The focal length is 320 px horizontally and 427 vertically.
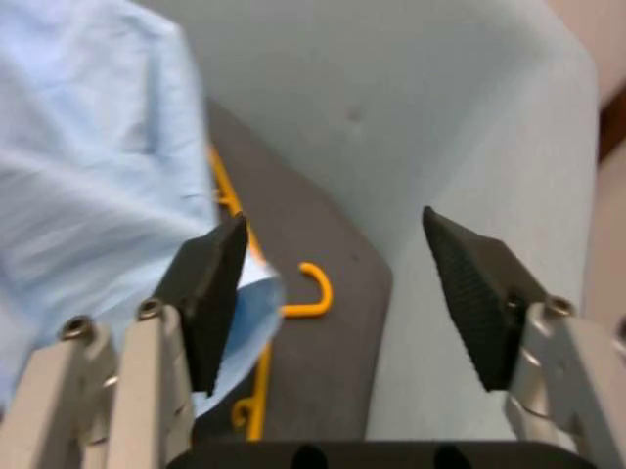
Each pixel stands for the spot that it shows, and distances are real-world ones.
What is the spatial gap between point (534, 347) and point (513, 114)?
1.534 feet

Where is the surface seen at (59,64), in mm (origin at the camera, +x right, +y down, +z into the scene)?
(-248, -128, 313)

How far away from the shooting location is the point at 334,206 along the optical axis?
1.975 ft

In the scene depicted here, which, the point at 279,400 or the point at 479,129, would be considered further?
the point at 479,129

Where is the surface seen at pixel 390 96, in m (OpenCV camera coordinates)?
(0.132, -0.174, 0.523)

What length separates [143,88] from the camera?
34.8 centimetres

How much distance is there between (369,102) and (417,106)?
7.8cm

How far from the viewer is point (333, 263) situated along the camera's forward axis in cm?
50.8

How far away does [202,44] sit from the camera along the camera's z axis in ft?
1.94

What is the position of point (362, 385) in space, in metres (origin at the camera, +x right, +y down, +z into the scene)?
(0.068, 0.144, 0.414)

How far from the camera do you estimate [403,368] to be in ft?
1.26

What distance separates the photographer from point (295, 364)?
1.248 ft

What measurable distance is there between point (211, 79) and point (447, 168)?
447mm

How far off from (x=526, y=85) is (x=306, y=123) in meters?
0.34

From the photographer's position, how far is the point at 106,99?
0.32 m

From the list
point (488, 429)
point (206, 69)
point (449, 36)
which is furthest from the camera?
point (206, 69)

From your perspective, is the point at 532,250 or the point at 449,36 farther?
the point at 449,36

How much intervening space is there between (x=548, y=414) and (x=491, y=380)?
16 millimetres

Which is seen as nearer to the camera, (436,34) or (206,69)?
(436,34)

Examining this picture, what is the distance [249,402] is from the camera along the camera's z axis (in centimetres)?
31.0

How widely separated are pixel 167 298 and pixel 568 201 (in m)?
0.42

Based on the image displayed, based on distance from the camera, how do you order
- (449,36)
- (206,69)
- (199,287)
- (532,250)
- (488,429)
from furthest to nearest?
(206,69), (449,36), (532,250), (488,429), (199,287)

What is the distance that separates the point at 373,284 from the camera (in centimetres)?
53.4
